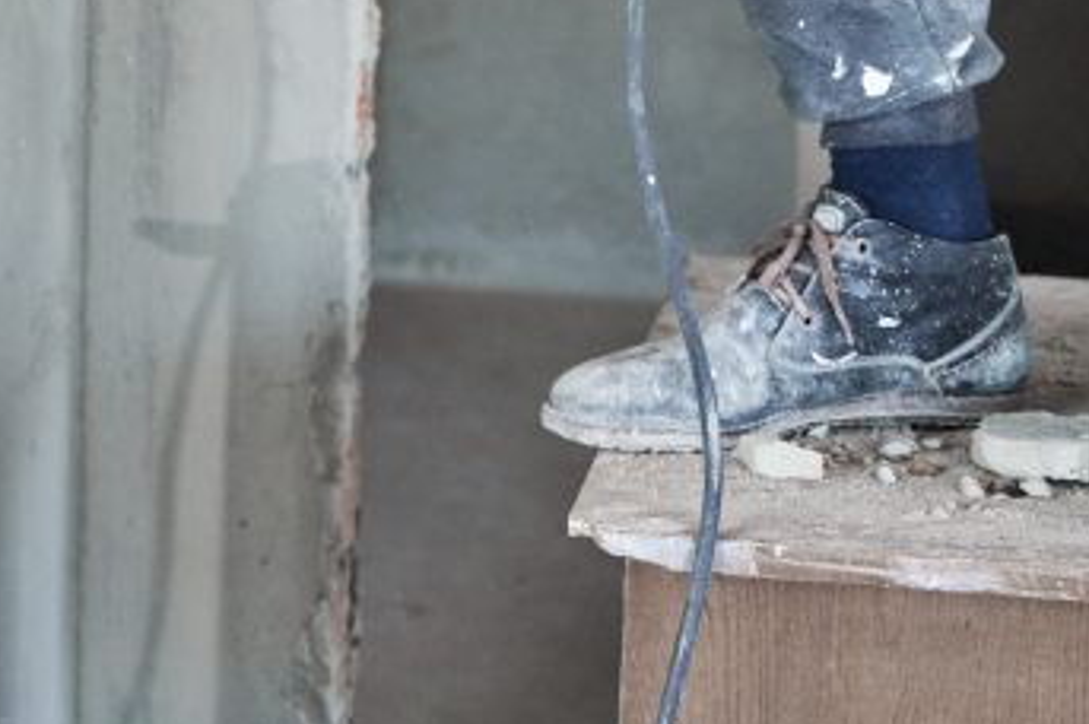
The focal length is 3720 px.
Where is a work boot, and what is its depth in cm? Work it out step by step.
Location: (817, 341)
Edge pixels: (544, 417), (1014, 290)
Apparent span = √((1014 − 544)² + (417 − 290)²) = 487 px
Physical span ≈ 29.0 cm
Distance from the camera = focal length × physical span / apparent span = 3720 × 29.0 / 487 = 221.5 cm
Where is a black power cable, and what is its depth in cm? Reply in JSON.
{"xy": [655, 214], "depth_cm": 216.7}
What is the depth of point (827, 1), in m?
2.212
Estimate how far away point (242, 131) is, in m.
2.675
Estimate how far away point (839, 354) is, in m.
2.214
